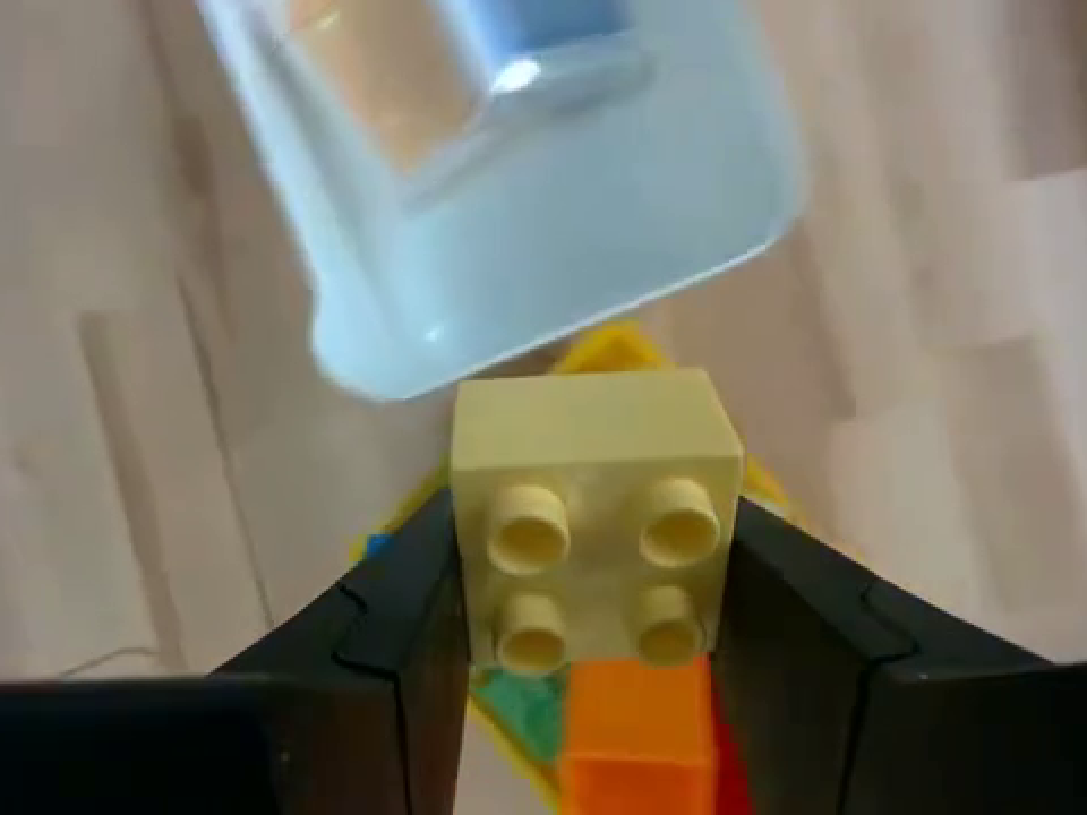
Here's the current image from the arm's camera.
Going from the bottom of the image toward the top, which do you get to later: the orange block at <637, 755> or the yellow building block at <598, 453>?
Answer:
the yellow building block
Suppose the picture is drawn on a screen starting at its top row. Which shows up first, the orange block at <637, 755> or the yellow building block at <598, 453>?
Answer:
the yellow building block
